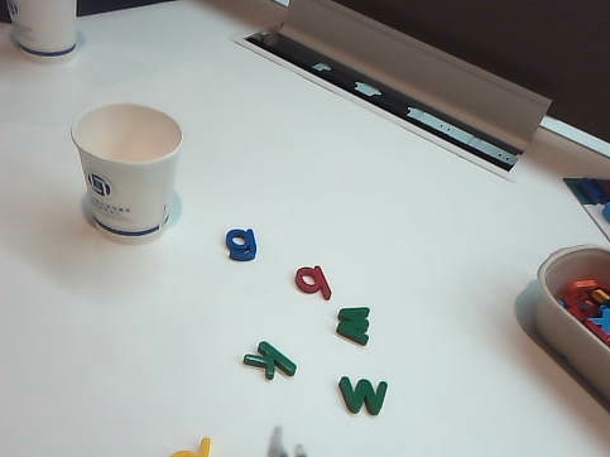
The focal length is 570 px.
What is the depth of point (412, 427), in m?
0.372
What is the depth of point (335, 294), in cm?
44.3
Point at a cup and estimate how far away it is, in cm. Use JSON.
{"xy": [128, 174], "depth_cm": 38.0}
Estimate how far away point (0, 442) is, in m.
0.310
